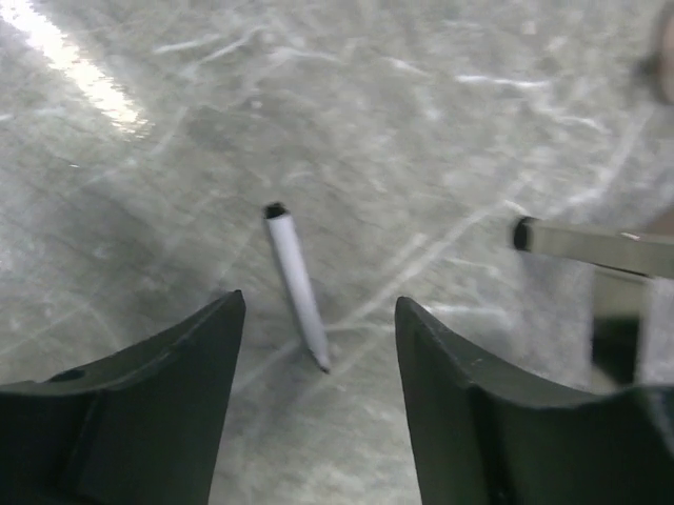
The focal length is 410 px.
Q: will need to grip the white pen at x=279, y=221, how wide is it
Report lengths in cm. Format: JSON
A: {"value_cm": 1.2}
